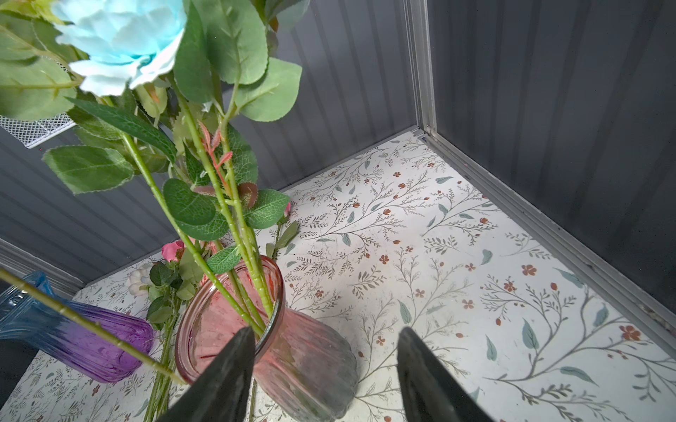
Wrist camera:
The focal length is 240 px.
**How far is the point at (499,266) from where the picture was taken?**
0.339 metres.

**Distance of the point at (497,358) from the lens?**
0.275 metres, roughly.

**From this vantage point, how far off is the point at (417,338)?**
Its depth is about 0.083 metres.

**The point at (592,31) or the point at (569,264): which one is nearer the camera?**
The point at (592,31) is nearer.

